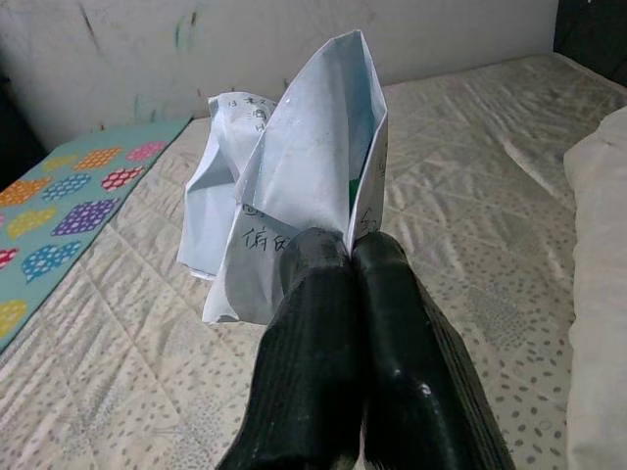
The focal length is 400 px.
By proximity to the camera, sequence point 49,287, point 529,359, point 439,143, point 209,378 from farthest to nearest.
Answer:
point 439,143 → point 49,287 → point 209,378 → point 529,359

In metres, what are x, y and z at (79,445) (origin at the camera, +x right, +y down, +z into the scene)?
(-0.287, 0.259, 0.485)

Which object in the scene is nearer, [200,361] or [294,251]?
[294,251]

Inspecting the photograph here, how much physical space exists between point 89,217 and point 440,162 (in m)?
0.831

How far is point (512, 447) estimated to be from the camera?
0.387 m

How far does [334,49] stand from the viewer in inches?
4.46

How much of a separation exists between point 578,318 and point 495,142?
0.548 metres

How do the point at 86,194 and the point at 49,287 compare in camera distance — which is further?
the point at 86,194

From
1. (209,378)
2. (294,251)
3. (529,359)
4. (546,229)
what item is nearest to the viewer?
(294,251)

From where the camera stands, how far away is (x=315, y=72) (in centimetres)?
11.1

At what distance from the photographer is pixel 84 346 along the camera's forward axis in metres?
0.617

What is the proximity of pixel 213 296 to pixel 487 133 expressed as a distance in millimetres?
923

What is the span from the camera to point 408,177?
822 mm

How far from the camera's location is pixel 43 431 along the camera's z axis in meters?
0.511

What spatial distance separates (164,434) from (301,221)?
0.469 meters

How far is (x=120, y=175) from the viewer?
44.18 inches

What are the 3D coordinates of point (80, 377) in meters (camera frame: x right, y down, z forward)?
(-0.335, 0.207, 0.568)

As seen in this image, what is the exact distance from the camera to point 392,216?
726mm

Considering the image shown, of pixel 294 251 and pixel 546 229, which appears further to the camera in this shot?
pixel 546 229

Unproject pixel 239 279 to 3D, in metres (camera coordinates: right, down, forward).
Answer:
(-0.023, 0.014, 0.121)

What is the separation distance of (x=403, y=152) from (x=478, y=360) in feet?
1.822

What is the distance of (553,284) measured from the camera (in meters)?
0.541

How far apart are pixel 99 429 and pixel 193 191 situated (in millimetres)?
491
